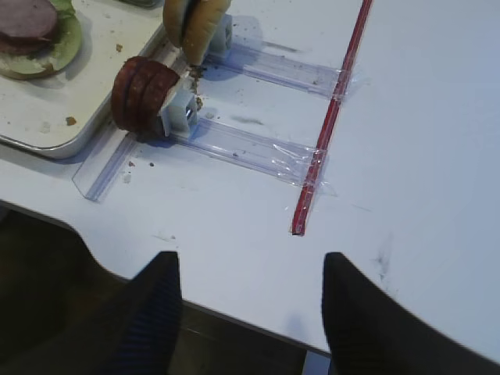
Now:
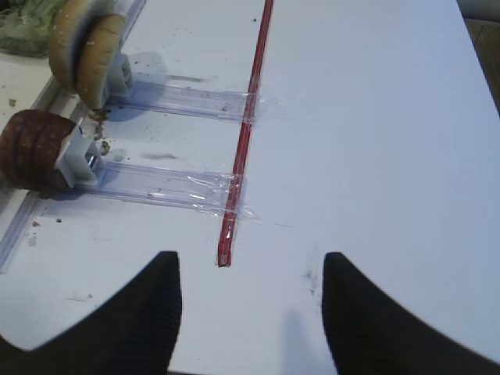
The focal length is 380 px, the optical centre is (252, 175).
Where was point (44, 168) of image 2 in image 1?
[149, 114]
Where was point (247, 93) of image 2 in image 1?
[340, 69]
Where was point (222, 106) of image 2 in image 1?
[313, 80]
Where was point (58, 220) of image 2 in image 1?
[151, 164]
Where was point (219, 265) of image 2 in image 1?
[293, 233]
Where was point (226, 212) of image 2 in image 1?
[305, 184]
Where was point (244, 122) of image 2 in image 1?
[333, 98]
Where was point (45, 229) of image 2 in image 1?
[139, 170]
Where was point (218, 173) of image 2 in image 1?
[302, 145]
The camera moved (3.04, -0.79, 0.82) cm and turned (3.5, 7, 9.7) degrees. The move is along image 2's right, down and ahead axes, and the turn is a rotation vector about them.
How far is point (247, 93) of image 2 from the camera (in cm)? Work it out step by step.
In image 1: (340, 69)
Lens distortion: small
With the camera's turn undone = (340, 69) rotated by (-3.5, -7, -9.7) degrees = (275, 86)
Shift in x = 275 − 247 = 28 px
Pixels from centre = 275 − 252 = 23 px
Depth = (focal length × move right − pixels from centre × move ahead) ÷ shift = (380 × 3.04 − 23 × 0.82) ÷ 28 = (1155.2 − 18.86) ÷ 28 = 1136.34 ÷ 28 = 40.6 cm
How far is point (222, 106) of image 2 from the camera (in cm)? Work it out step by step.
In image 1: (313, 80)
Lens distortion: small
With the camera's turn undone = (313, 80) rotated by (-3.5, -7, -9.7) degrees = (251, 100)
Shift in x = 251 − 222 = 29 px
Pixels from centre = 251 − 252 = -1 px
Depth = (focal length × move right − pixels from centre × move ahead) ÷ shift = (380 × 3.04 − (-1) × 0.82) ÷ 29 = (1155.2 − (-0.82)) ÷ 29 = 1156.02 ÷ 29 = 39.9 cm
